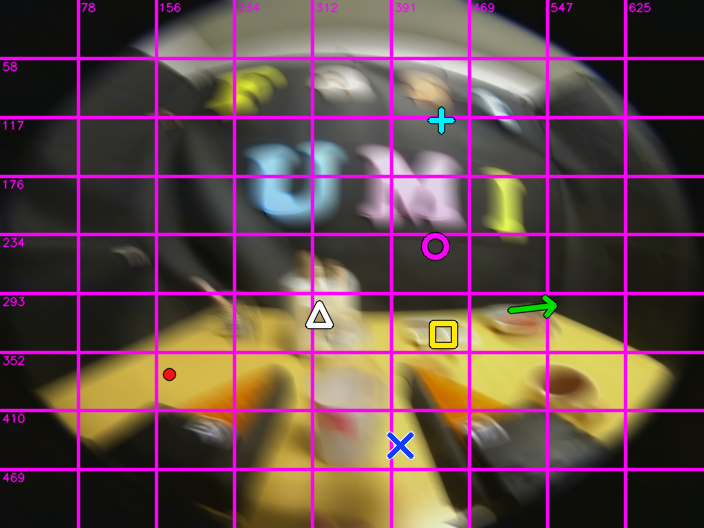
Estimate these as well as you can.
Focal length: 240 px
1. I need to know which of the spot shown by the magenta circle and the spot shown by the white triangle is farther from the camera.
spot shown by the magenta circle
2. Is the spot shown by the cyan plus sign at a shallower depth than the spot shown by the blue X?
No.
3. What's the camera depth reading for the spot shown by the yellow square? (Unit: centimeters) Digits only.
48.2
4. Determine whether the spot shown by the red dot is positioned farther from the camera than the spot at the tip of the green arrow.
No.
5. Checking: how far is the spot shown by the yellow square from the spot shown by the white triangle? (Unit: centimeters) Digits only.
28.6
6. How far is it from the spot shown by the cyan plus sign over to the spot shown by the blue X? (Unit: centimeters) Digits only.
112.4
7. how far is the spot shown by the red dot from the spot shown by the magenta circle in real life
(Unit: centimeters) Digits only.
82.8
